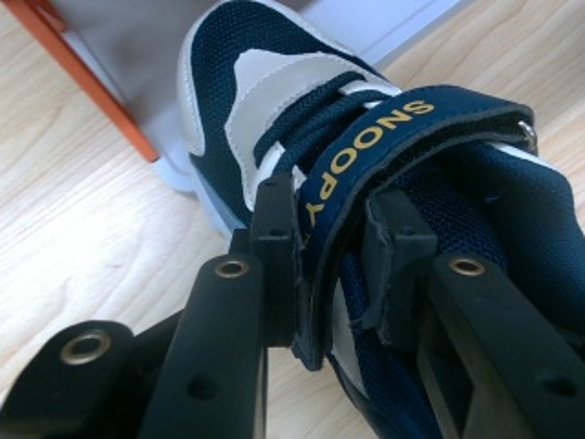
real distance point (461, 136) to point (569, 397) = 7 centimeters
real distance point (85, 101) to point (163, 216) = 9 centimeters
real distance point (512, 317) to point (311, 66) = 11 centimeters
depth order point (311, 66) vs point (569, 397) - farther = Point (311, 66)
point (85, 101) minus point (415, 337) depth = 16 centimeters
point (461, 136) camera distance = 10 centimeters
